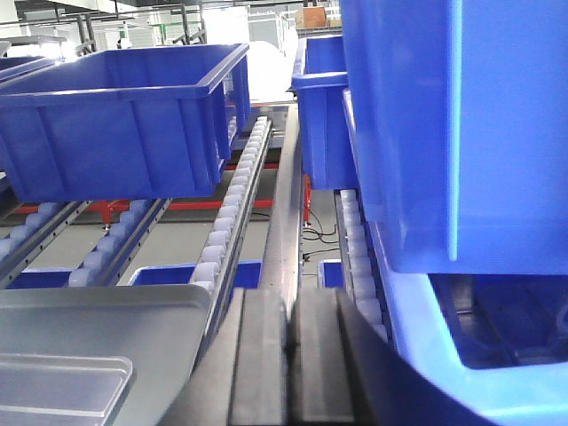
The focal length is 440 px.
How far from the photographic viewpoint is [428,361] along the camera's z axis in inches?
6.64

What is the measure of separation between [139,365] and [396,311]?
0.257 m

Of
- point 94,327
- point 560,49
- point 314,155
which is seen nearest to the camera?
point 560,49

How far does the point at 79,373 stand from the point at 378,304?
0.282 m

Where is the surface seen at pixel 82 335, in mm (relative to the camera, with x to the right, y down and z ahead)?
(-186, 128, 411)

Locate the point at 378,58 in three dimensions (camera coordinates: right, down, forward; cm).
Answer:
(4.8, -7.1, 22.1)

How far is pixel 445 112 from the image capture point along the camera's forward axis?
200 mm

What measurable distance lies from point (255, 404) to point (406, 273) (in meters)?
0.153

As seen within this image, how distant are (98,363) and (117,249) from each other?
0.958 ft

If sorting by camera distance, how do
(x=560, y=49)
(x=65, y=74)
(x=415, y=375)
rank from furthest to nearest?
(x=65, y=74) > (x=560, y=49) > (x=415, y=375)

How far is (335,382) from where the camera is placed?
3.09 inches

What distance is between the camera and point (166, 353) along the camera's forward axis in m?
0.379

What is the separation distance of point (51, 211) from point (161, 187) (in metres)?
0.186

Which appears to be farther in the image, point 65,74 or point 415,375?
point 65,74

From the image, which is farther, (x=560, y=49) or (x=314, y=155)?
(x=314, y=155)

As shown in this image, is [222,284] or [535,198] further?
[222,284]

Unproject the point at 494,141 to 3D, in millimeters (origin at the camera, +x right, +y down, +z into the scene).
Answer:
(101, -27, 211)

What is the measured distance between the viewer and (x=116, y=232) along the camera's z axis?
0.659 meters

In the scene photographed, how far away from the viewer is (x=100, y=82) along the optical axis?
38.18 inches

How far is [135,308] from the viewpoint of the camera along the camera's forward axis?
0.439 metres

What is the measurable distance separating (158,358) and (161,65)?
774 mm

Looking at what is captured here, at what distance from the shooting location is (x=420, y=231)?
214 mm

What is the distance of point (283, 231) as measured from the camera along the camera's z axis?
0.523 m
